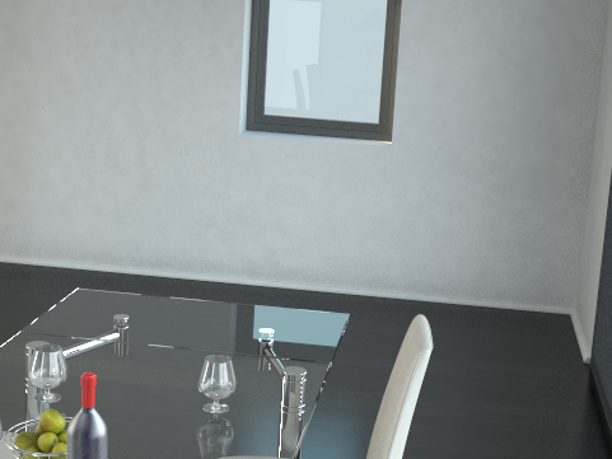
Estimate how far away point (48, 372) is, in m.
2.803
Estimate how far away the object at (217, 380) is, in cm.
285.6
